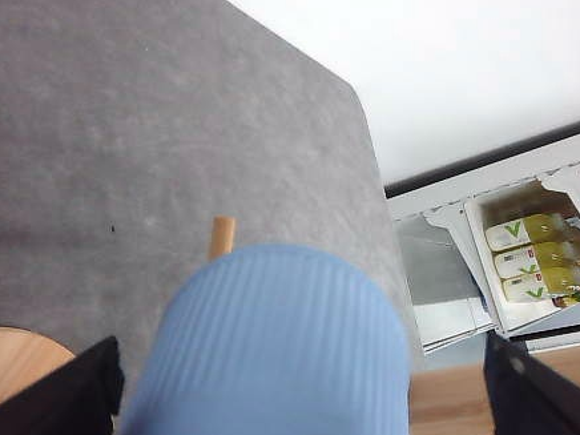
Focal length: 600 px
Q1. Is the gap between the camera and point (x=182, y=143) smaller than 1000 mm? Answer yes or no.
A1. Yes.

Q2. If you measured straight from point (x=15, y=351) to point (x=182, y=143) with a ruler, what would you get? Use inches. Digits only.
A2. 10.1

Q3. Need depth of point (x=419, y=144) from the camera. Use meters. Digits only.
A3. 1.279

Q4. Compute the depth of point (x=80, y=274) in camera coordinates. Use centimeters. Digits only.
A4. 40.5

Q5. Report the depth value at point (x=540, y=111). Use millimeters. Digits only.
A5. 1244

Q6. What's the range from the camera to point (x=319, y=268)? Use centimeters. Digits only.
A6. 11.8

